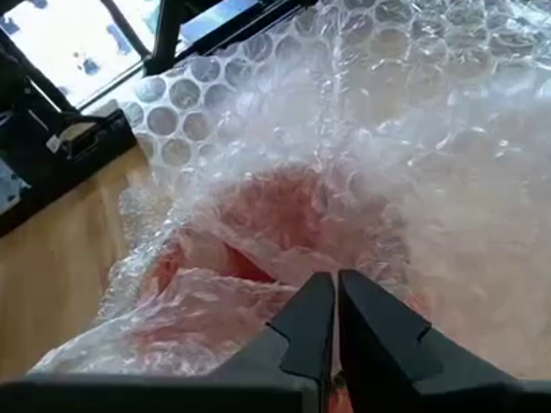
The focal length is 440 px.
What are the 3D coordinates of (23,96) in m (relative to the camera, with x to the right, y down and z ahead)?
(-0.242, -0.105, 0.433)

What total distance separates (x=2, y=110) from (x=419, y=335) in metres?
0.465

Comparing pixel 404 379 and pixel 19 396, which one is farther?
pixel 404 379

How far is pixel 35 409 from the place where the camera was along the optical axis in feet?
0.120

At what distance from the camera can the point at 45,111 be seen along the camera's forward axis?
0.453 meters

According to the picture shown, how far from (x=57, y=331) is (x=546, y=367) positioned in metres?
0.290

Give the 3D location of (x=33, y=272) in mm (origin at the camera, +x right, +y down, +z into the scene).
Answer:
(-199, 55, 367)

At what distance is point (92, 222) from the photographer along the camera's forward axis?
38.0 cm

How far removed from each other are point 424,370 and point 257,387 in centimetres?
3.3

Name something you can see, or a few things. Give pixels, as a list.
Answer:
- bubble wrap (326,259)

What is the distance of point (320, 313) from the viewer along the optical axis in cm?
7.9

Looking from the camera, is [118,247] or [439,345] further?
[118,247]

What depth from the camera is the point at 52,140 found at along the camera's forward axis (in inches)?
17.96

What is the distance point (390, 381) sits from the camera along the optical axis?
62mm

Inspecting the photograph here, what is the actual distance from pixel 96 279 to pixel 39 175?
0.188 meters

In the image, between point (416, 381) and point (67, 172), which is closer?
point (416, 381)

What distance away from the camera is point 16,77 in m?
0.424

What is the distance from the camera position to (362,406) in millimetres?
79
